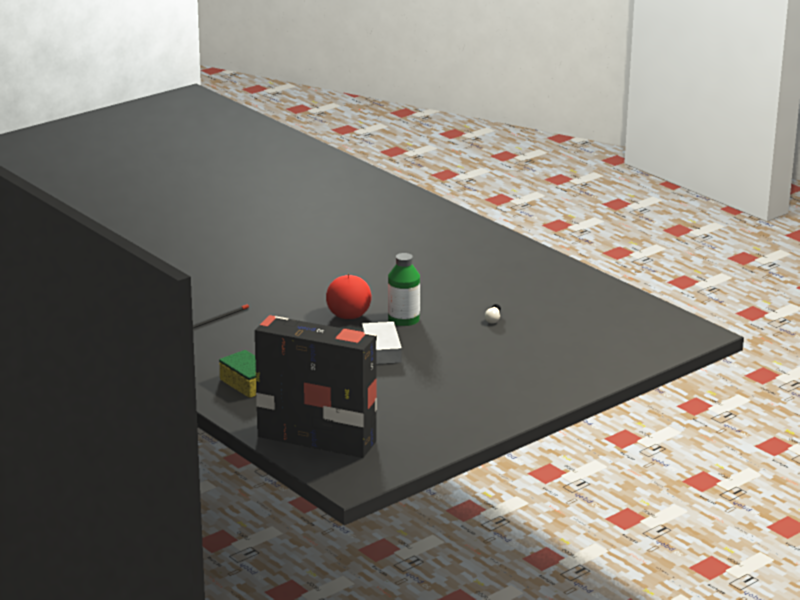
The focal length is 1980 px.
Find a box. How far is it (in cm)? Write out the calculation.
Location: (316, 385)
Edges: (256, 375), (376, 397)
Apparent size = √((376 − 256)² + (397 − 375)²) = 122 px
Actual size ≈ 19.6 cm
Distance from the camera = focal length × actual size / apparent size = 1980 × 19.6 / 122 = 318.1 cm
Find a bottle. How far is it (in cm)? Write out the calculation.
Location: (404, 292)
Edges: (404, 253), (404, 325)
Apparent size = 325 − 253 = 72 px
Actual size ≈ 13.3 cm
Distance from the camera = focal length × actual size / apparent size = 1980 × 13.3 / 72 = 365.8 cm
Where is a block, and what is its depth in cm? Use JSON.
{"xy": [385, 341], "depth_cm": 345.5}
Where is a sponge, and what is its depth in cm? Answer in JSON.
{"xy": [239, 372], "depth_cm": 332.5}
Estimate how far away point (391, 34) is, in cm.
623.5
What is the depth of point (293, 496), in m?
4.18
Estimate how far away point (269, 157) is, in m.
4.30
